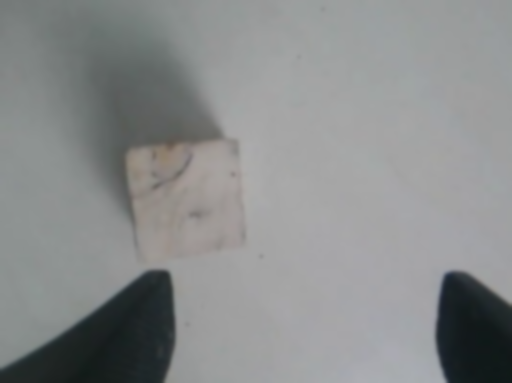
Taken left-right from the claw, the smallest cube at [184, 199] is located 4 cm left.
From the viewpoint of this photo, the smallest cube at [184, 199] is 17 cm away.
